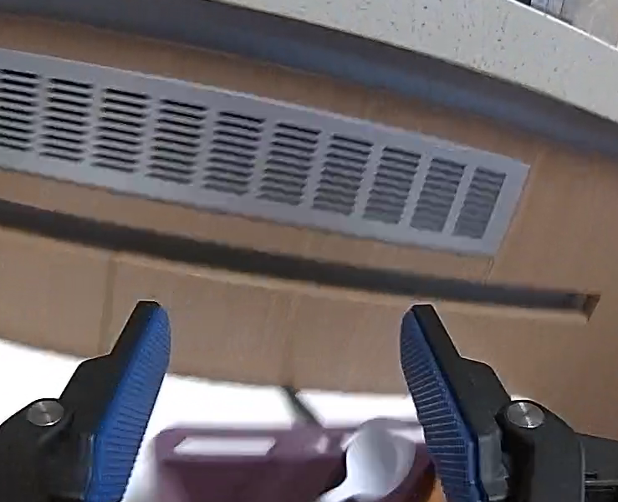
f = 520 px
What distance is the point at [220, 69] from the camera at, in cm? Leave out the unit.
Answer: 30.0
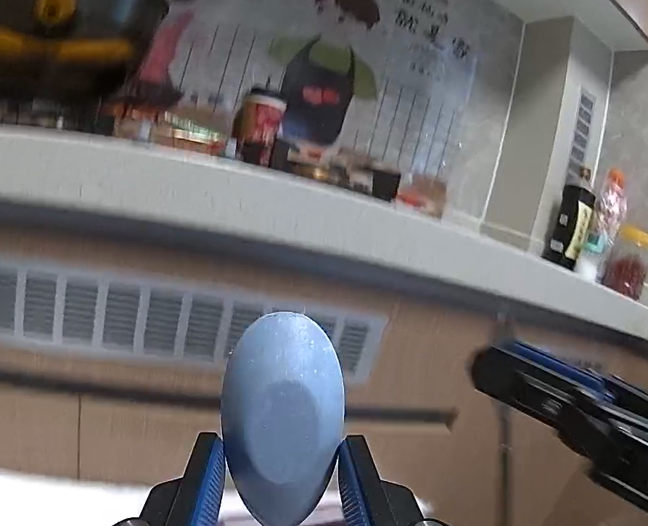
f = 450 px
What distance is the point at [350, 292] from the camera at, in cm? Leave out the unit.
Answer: 43.1
